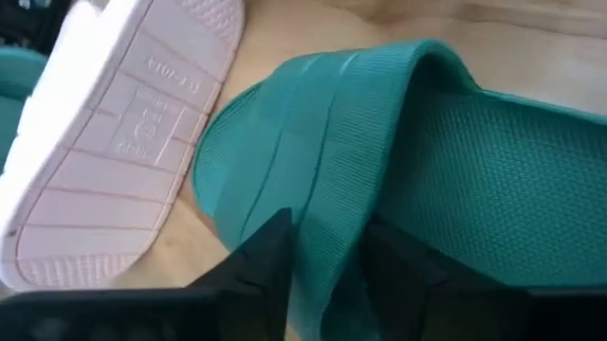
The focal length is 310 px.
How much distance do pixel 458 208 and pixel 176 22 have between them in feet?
0.584

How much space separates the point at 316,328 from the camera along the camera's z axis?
94 millimetres

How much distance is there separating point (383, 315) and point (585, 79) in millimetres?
110

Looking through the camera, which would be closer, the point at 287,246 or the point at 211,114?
the point at 287,246

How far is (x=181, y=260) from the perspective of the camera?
22.2cm

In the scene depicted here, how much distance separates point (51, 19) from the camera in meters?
0.473

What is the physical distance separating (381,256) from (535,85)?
95 mm

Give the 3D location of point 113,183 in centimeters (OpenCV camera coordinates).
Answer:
(-11.7, 0.9, 19.0)

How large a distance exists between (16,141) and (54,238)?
6.0 centimetres

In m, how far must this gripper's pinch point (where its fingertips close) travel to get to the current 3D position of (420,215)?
0.035

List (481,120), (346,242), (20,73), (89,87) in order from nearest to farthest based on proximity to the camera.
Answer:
(346,242)
(481,120)
(89,87)
(20,73)

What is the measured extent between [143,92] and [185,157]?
0.188ft

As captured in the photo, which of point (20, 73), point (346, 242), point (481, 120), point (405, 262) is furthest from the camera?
point (20, 73)

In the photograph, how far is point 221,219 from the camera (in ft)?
0.460

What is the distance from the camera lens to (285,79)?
12.6 centimetres

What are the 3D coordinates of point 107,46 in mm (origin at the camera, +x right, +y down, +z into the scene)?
(-103, -64, 161)

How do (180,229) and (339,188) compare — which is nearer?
(339,188)

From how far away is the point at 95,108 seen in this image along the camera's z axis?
0.539 feet

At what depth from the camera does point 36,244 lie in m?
0.174

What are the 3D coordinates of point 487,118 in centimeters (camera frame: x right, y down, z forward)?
(6.7, -1.8, 11.0)

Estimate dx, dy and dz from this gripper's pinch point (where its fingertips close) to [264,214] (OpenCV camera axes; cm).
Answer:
(-2.5, -0.1, 0.7)

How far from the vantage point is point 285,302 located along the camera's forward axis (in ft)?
0.279

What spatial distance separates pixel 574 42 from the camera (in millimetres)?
112

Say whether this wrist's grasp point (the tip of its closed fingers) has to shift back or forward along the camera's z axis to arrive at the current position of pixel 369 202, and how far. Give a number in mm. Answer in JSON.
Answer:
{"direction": "back", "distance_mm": 21}

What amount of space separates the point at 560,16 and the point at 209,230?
8.34 inches

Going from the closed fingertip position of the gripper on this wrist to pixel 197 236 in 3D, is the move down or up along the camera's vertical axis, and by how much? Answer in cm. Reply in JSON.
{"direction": "down", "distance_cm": 2.9}

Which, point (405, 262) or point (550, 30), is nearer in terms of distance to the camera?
point (405, 262)
